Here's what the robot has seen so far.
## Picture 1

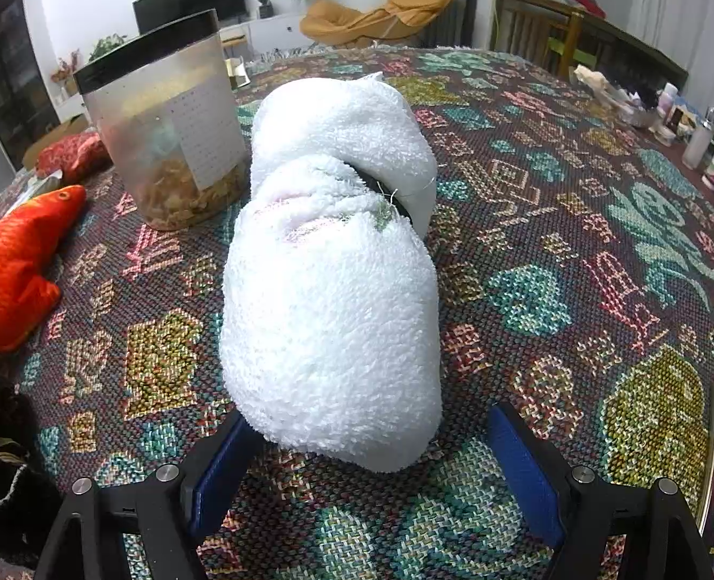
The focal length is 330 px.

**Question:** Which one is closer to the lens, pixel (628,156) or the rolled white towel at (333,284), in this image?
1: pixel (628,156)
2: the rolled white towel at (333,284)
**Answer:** 2

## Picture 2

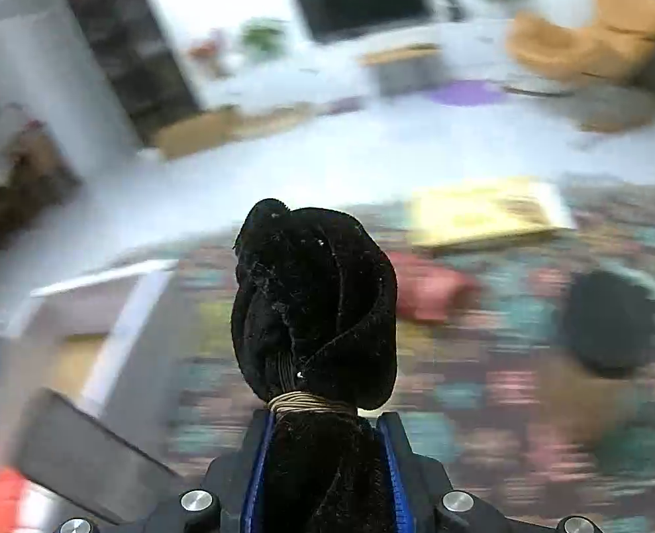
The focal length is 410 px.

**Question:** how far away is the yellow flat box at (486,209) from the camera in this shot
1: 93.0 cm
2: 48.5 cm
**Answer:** 2

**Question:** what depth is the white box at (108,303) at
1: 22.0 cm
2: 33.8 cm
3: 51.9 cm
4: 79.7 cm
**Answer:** 3

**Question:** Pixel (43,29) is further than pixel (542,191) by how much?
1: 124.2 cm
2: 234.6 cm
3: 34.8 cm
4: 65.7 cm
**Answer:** 2

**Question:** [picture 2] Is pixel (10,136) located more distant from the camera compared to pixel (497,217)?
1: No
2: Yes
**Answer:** 2

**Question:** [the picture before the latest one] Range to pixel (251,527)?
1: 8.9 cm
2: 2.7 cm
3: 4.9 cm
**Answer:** 1

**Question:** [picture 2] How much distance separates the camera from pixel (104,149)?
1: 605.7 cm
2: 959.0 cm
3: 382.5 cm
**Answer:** 3

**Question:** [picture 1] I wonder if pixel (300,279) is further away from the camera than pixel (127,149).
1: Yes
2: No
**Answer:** 2

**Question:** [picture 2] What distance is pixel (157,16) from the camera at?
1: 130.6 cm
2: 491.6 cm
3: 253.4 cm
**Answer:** 3

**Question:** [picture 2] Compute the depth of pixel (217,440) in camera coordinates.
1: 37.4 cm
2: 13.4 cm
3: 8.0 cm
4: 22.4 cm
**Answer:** 1

